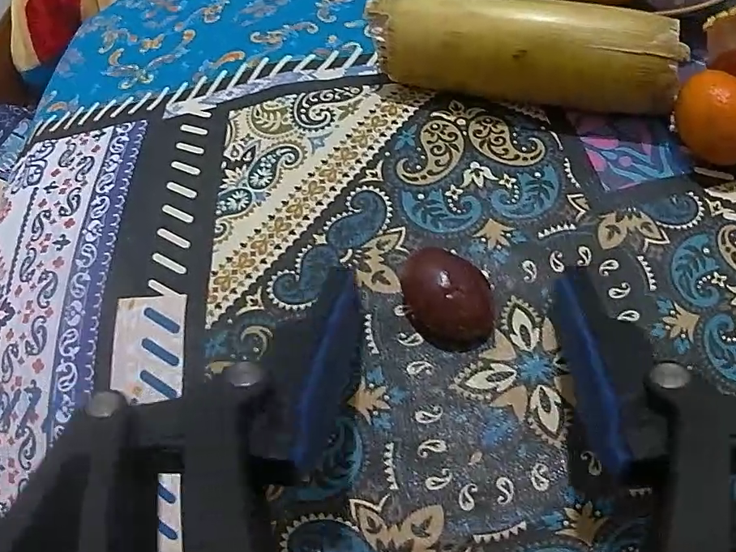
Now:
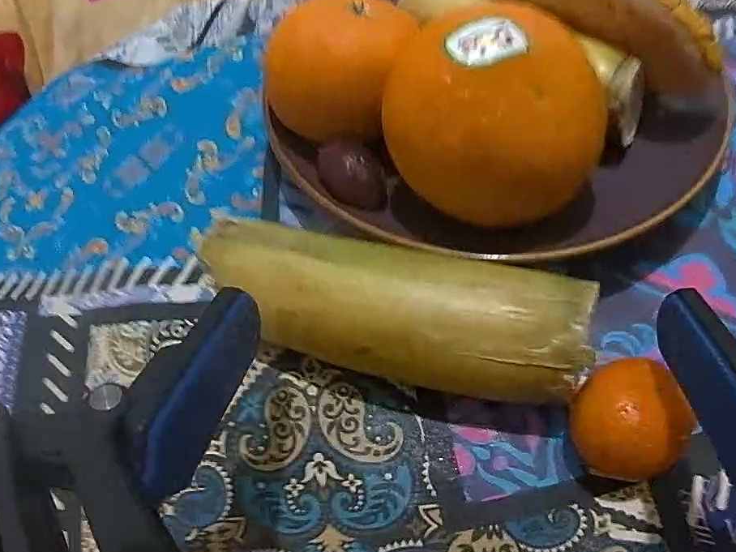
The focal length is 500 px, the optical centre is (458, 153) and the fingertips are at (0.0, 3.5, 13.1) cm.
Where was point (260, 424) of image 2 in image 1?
[417, 148]
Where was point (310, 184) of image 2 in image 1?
out of view
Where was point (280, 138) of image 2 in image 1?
out of view
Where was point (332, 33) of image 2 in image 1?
out of view
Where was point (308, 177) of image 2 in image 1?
out of view
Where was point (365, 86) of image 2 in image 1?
out of view
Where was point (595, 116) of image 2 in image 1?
out of view
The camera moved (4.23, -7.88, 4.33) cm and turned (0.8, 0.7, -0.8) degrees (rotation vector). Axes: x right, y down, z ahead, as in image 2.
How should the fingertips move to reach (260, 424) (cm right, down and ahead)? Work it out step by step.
Same point in image 1: (417, 148)
Lens distortion: too large to triangulate
Depth by eye ≈ 12.2 cm
Right of the camera ≈ -5.8 cm
Down from the camera ≈ 7.9 cm
Offset = (right, down, depth) - fingertips = (-5.8, 7.9, 12.2) - (0.0, 3.5, 13.1) = (-5.8, 4.4, -0.9) cm
Between the fingers? no
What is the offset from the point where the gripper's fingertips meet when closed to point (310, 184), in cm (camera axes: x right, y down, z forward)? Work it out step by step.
Same point in image 1: out of view, so can't triangulate
Depth by eye ≈ 16.0 cm
Right of the camera ≈ -4.9 cm
Down from the camera ≈ 1.0 cm
Offset = (right, down, depth) - fingertips = (-4.9, 1.0, 16.0) - (0.0, 3.5, 13.1) = (-4.9, -2.5, 2.9) cm
Between the fingers? no
